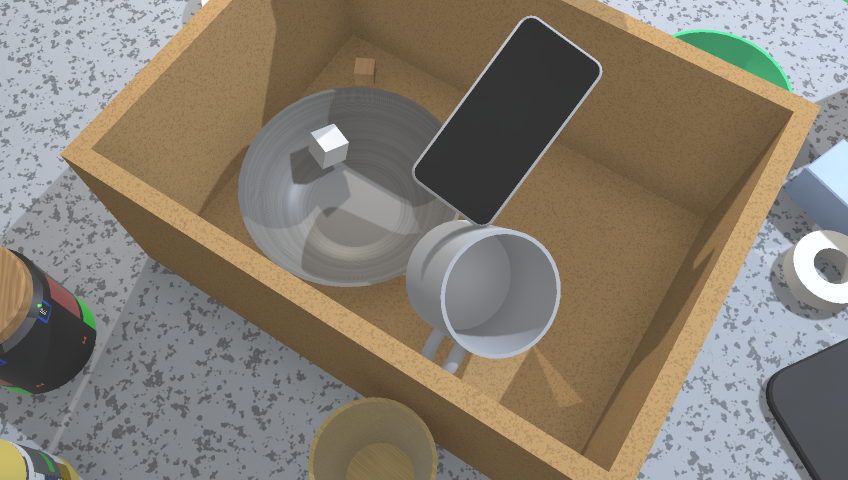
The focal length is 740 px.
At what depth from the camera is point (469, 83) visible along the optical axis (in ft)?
2.225

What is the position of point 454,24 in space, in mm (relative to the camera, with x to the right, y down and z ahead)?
(26, -181, 620)

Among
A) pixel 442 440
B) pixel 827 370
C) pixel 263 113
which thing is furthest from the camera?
pixel 263 113

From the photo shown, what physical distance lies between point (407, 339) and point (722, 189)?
0.925 ft

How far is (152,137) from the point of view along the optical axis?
1.730 ft

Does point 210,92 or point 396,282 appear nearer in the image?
point 210,92

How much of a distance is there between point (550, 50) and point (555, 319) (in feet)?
0.721

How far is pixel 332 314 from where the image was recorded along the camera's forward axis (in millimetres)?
432

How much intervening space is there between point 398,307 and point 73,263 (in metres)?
0.279

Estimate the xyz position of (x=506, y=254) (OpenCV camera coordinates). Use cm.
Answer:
(6.6, 1.2, 58.8)

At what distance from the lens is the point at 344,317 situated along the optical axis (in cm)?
43.1

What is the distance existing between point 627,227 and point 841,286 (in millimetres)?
175

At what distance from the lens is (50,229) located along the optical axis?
640 mm

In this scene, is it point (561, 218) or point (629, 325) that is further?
point (561, 218)

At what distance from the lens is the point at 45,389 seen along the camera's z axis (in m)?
0.571

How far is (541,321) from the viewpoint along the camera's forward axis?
0.528 meters

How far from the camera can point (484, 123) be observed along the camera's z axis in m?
0.511
